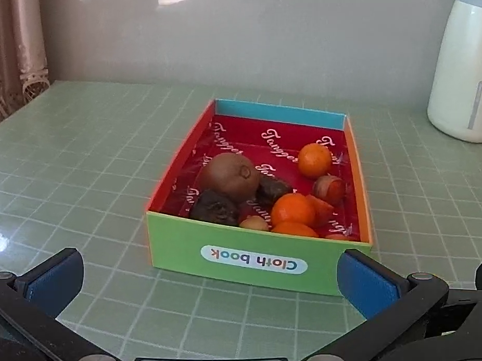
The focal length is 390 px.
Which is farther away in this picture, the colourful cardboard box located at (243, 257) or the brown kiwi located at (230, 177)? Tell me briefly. The more distant is the brown kiwi.
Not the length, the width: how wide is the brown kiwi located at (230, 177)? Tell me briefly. Maybe 49 millimetres.
